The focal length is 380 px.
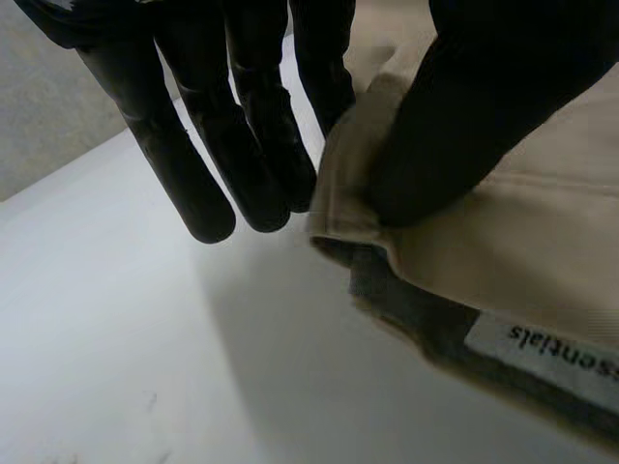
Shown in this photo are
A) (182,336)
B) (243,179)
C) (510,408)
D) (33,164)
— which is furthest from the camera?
(33,164)

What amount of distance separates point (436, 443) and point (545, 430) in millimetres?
26

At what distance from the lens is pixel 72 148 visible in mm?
586

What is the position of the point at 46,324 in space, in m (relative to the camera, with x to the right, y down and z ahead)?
(-0.155, 0.053, 0.222)

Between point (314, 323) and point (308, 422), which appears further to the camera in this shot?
point (314, 323)

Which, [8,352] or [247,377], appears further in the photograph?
[8,352]

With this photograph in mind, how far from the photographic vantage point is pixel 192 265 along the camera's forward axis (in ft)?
0.68

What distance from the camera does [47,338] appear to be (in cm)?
20.9

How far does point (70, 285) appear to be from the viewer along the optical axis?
249mm

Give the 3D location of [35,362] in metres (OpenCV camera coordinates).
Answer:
(-0.143, 0.066, 0.196)

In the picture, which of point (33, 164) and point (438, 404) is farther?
point (33, 164)

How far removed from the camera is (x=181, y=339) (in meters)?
0.16

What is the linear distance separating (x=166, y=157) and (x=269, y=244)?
0.09 meters

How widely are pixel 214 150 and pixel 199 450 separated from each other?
0.10 metres

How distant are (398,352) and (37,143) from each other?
2.137 feet

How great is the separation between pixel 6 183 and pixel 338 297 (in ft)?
2.12

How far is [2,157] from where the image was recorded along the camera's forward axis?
557mm

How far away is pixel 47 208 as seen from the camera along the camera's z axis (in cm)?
42.8

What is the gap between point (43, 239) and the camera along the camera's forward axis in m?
0.35

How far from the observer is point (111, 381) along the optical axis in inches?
6.34

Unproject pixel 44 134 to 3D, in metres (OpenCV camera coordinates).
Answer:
(-0.399, -0.151, 0.566)

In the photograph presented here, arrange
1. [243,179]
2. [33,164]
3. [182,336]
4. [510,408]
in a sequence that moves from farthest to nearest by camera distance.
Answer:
[33,164], [182,336], [243,179], [510,408]

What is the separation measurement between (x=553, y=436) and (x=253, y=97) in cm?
13.8
